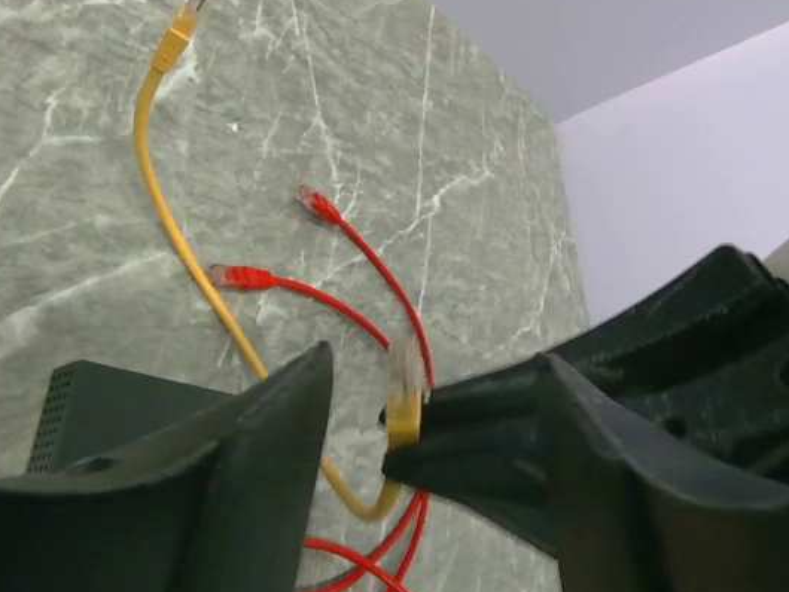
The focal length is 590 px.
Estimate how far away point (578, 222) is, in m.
0.923
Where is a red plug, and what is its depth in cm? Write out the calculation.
Pixel: (225, 275)
Edge pixels: (208, 276), (274, 279)
Apparent span = sqrt((274 - 208)^2 + (279 - 276)^2) = 66 px
Actual span ≈ 4.2 cm
Depth = focal length * actual span / apparent span = 590 * 4.2 / 66 = 37.5 cm
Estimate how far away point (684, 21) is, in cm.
77.7
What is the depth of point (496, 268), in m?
0.653
